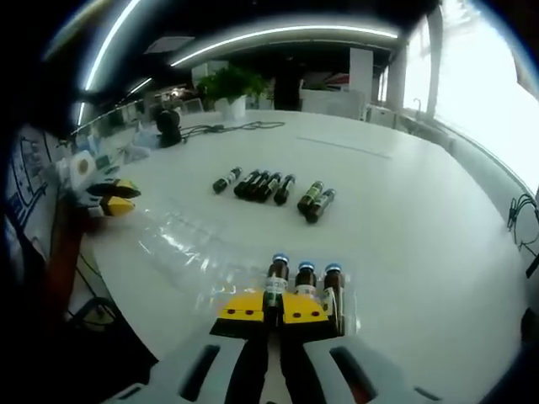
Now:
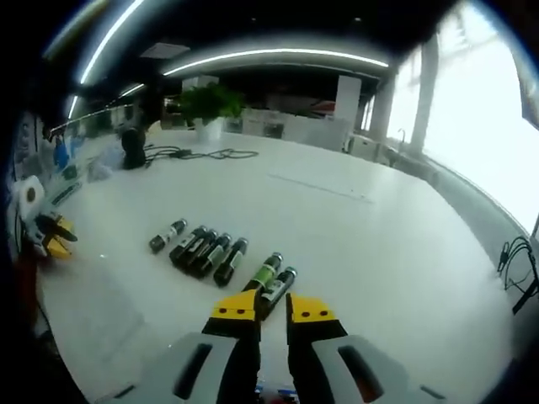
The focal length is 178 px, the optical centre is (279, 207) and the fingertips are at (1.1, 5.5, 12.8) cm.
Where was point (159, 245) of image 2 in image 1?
[222, 185]
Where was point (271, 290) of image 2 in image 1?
[319, 200]
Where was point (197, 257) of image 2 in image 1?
[258, 187]
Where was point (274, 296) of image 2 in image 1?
[322, 204]
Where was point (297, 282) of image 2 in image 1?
[336, 200]
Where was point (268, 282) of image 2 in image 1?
[316, 196]
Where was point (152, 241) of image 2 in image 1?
[215, 184]
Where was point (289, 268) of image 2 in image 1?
[330, 189]
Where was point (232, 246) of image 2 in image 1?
[284, 178]
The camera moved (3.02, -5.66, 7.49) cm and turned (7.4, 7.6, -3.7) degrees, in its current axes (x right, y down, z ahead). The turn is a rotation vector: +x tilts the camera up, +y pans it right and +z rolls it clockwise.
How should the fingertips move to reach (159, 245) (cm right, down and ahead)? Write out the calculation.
Match in image 1: (222, 185)
Lens distortion: too large to triangulate
Estimated depth: about 19.1 cm
Right of the camera: about -15.6 cm
Down from the camera: about 5.0 cm
From the fingertips = (right, down, depth) - fingertips = (-15.6, 5.0, 19.1) - (1.1, 5.5, 12.8) = (-16.7, -0.5, 6.3) cm
Would the fingertips close on that exact spot? no
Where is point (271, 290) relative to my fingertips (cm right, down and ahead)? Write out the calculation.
Match in image 1: (319, 200)
Lens distortion: too large to triangulate
Estimated depth: about 15.9 cm
Right of the camera: about -0.7 cm
Down from the camera: about 8.1 cm
From the fingertips = (right, down, depth) - fingertips = (-0.7, 8.1, 15.9) - (1.1, 5.5, 12.8) = (-1.8, 2.6, 3.1) cm
Would the fingertips close on that exact spot? no
